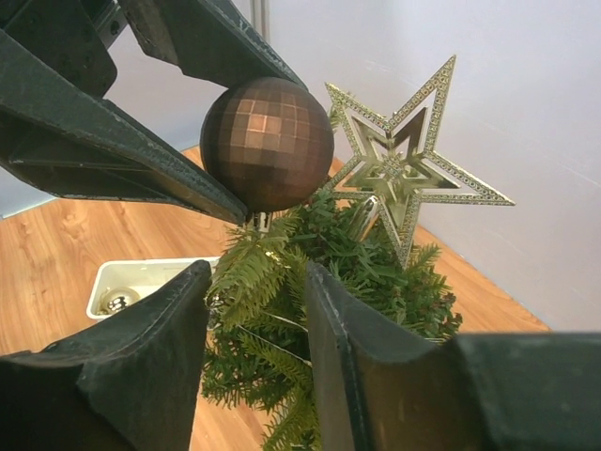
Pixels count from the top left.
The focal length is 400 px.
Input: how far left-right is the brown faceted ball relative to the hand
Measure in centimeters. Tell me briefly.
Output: 0.3 centimetres right, approximately.
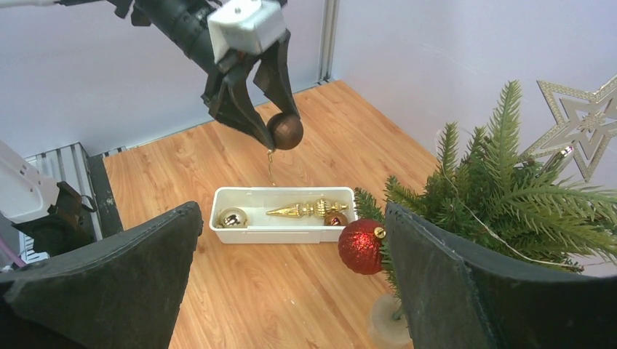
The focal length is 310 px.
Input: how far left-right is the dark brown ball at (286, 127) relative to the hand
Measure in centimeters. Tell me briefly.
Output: 1.8 centimetres left, approximately.
